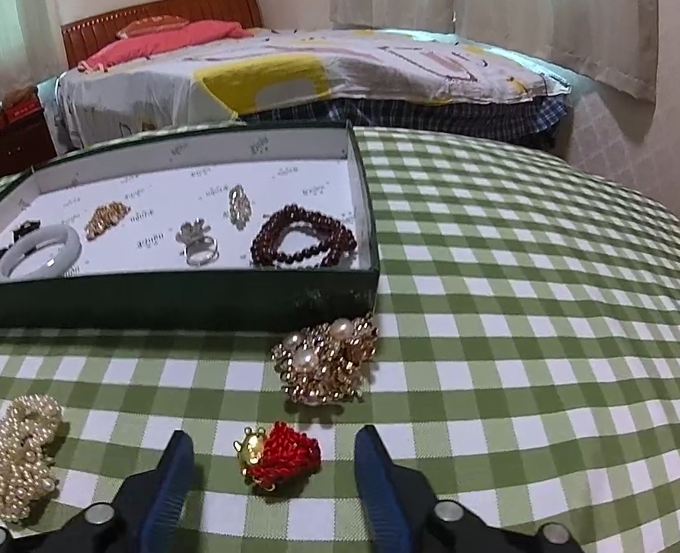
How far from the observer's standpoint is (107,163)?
30.9cm

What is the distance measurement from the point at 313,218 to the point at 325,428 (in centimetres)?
12.7

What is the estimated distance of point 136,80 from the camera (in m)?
0.608

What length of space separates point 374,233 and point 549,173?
12.14 inches

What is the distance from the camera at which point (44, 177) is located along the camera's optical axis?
30.5cm

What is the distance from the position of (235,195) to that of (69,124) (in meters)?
1.885

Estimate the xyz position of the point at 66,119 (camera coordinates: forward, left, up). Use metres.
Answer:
(1.464, 1.313, 0.888)

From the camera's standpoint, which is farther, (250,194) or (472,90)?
(472,90)

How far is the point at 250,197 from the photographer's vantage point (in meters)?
0.264

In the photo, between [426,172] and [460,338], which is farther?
[426,172]

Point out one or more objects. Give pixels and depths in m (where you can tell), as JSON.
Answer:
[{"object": "white jade bangle", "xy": [43, 250]}, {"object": "silver ring", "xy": [200, 247]}, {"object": "bed", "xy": [315, 72], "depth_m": 0.560}, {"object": "dark red bead bracelet", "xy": [303, 237]}, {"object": "nightstand", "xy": [13, 144], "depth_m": 1.393}, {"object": "dark green tray", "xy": [135, 297], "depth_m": 0.148}]

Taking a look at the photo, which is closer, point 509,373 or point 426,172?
point 509,373

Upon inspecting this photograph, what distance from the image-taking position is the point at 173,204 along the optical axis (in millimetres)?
263

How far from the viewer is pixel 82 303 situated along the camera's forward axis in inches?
5.85

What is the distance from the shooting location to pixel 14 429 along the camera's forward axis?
0.323 ft

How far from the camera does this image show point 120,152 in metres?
0.305

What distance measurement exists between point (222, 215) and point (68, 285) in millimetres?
121

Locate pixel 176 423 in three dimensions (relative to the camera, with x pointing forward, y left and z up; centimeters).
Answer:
(12.6, 6.1, -5.4)
